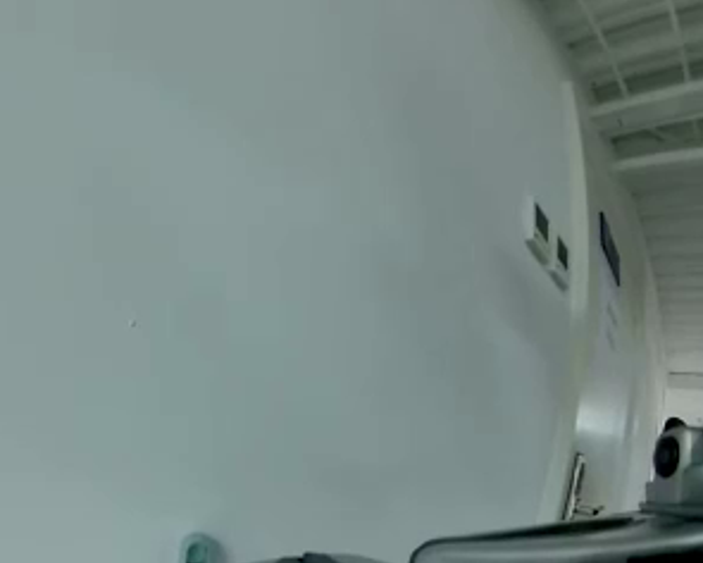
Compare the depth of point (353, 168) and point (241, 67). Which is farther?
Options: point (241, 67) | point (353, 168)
point (353, 168)
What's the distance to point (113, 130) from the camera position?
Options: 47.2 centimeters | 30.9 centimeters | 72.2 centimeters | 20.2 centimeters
20.2 centimeters
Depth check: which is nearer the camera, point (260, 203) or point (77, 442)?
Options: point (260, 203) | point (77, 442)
point (77, 442)
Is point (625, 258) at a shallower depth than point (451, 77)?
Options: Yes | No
No
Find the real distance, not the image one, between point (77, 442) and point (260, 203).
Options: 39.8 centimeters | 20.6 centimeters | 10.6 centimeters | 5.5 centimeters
20.6 centimeters
